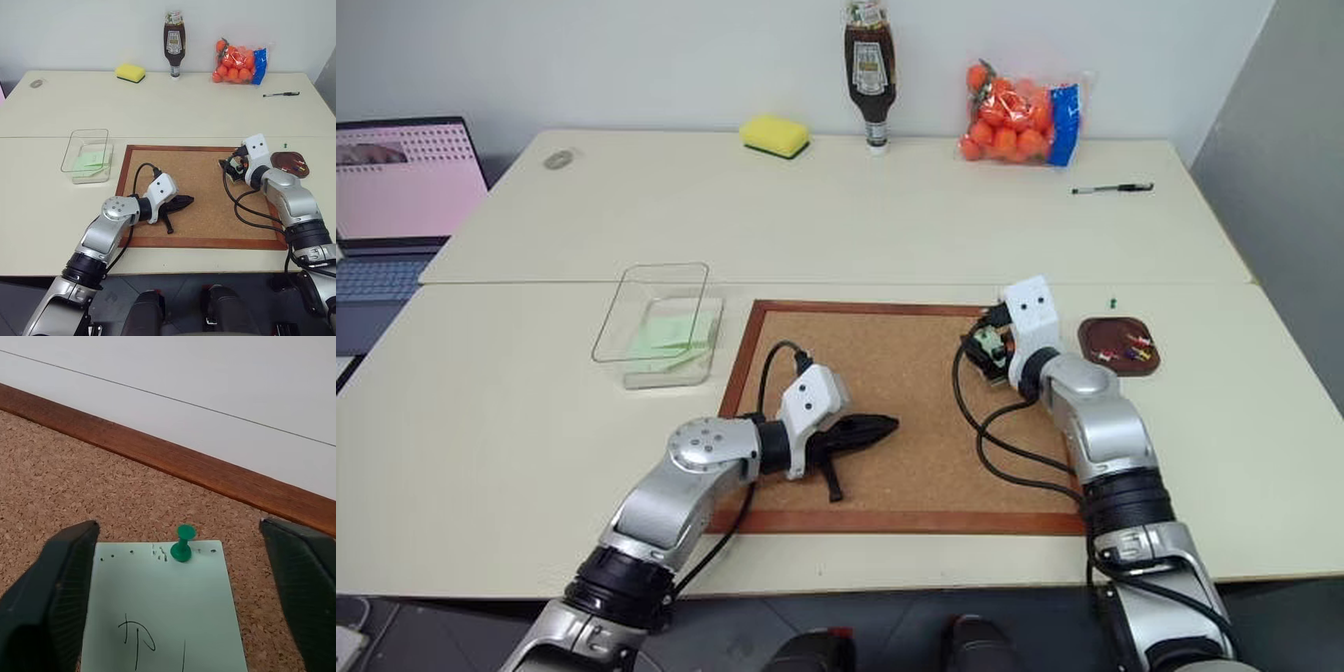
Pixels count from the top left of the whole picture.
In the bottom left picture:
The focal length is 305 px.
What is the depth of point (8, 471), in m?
0.140
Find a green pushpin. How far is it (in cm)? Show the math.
Position in the image: (181, 543)
Edge pixels: (178, 561), (190, 524)
Size in the image = √((190 − 178)² + (561 − 524)²) = 39 px
Real size ≈ 1.4 cm
Distance from the camera = focal length × real size ÷ size in the image = 305 × 1.4 ÷ 39 = 10.9 cm
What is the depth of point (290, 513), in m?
0.127
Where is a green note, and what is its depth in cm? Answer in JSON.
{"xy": [166, 625], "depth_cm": 10.0}
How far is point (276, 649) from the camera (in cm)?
9.6
